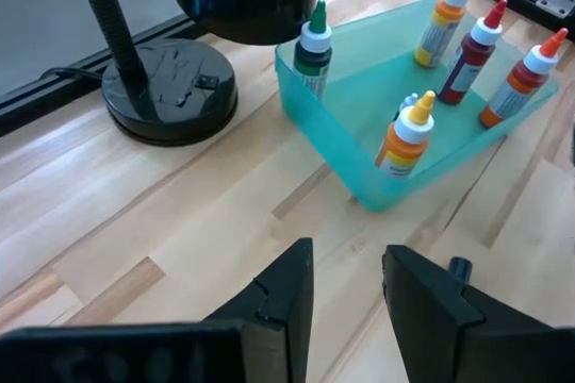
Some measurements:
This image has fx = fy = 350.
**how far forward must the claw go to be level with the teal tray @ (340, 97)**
31.2 cm

